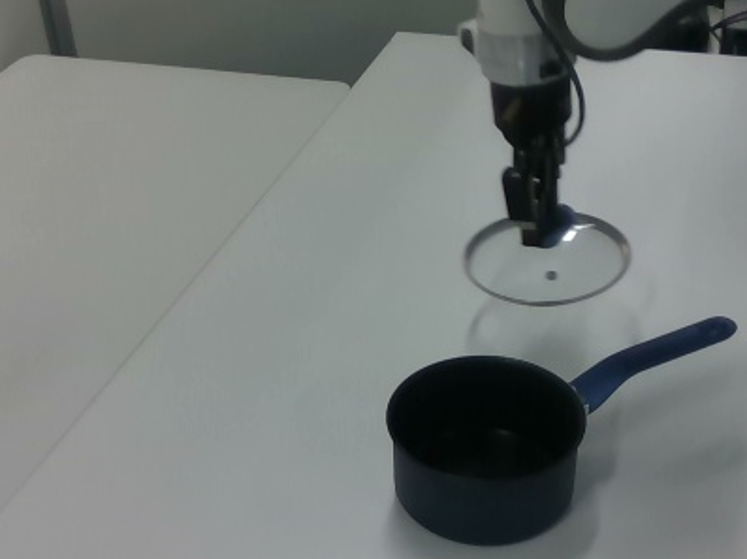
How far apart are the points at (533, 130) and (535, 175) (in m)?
0.055
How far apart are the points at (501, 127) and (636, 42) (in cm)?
20.4
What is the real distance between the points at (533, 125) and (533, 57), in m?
0.070
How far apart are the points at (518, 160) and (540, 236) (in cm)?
9.3
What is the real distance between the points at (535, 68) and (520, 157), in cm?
9.2
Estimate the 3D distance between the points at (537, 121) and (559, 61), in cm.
6.0
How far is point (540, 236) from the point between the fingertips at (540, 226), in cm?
3.8
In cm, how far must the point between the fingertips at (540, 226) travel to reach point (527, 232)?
4.6
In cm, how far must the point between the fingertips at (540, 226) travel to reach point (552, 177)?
5.0
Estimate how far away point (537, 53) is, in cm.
100.8
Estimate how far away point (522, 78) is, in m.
1.024
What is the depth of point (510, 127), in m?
1.068
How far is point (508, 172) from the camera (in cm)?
106.7
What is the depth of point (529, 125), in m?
1.059
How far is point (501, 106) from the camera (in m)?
1.063
